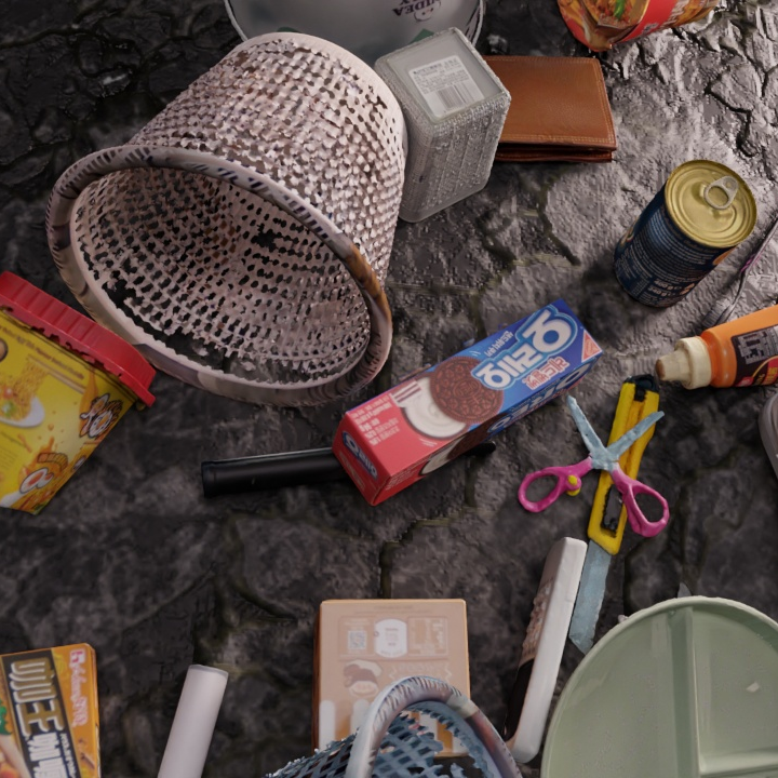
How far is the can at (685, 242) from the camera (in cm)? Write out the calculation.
Opposite edges: (738, 175), (624, 289)
True span ≈ 12.9 cm
Span in pixels = sqrt((738 - 624)^2 + (289 - 175)^2) = 161 px
Focal length ≈ 990 px
Depth = focal length * true span / span in pixels = 990 * 12.9 / 161 = 79.3 cm
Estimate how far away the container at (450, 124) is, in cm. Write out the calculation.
Opposite edges: (435, 34), (463, 199)
True span ≈ 13.1 cm
Span in pixels = sqrt((463 - 435)^2 + (199 - 34)^2) = 167 px
Depth = focal length * true span / span in pixels = 990 * 13.1 / 167 = 77.7 cm
